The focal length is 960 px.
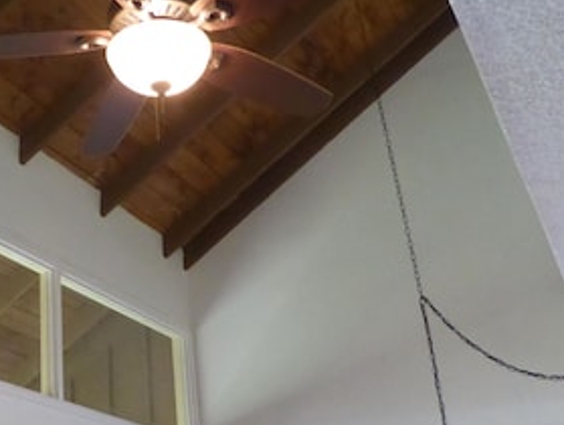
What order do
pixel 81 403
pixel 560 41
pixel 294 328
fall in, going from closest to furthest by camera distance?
1. pixel 560 41
2. pixel 81 403
3. pixel 294 328

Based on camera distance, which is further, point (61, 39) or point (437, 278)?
point (437, 278)

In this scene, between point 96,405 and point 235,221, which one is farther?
point 235,221

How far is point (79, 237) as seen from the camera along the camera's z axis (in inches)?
220

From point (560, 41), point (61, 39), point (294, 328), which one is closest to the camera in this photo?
point (560, 41)

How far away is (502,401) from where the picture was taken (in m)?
5.59

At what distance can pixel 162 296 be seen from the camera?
248 inches

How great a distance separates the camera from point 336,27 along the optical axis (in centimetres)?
587

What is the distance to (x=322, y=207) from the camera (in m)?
6.43

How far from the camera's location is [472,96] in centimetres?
627

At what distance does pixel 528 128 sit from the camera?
2385 millimetres

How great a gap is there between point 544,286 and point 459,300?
476mm

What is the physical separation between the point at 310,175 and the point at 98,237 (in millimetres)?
1564

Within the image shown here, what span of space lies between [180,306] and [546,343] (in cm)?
233

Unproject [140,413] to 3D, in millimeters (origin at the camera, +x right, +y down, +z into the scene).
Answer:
(-861, 1226, 5787)

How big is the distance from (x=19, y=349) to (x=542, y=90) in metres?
3.43

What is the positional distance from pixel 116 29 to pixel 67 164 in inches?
114

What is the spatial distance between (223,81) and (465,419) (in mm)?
3084

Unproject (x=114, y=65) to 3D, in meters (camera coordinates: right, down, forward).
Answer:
(-0.49, -0.43, 2.79)

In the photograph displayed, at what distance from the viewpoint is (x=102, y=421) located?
526cm

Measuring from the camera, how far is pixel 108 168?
5.82 m

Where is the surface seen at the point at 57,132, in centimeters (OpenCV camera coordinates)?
(-124, -44, 522)
